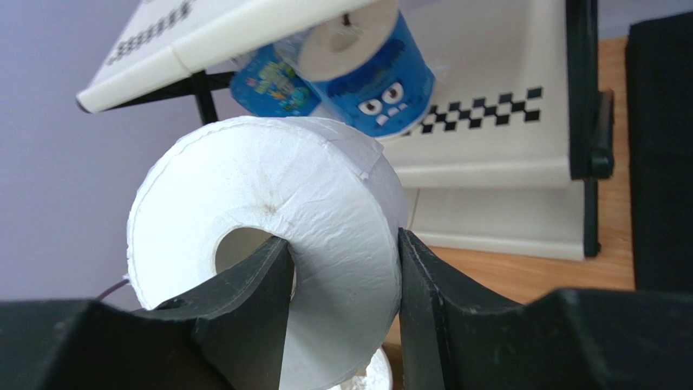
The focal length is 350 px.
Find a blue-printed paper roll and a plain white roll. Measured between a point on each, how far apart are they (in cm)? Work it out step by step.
Blue-printed paper roll: pixel (361, 66), depth ≈ 29.5 cm
Plain white roll: pixel (287, 176), depth ≈ 12.3 cm
Offset in the image plane ≈ 10.8 cm
Depth offset = 29.5 - 12.3 = 17.2 cm
Distance = sqrt(offset in the image plane^2 + depth offset^2) = sqrt(10.8^2 + 17.2^2) = 20.3 cm
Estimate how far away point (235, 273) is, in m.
0.093
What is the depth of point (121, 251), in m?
0.758
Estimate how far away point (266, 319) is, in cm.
9.9
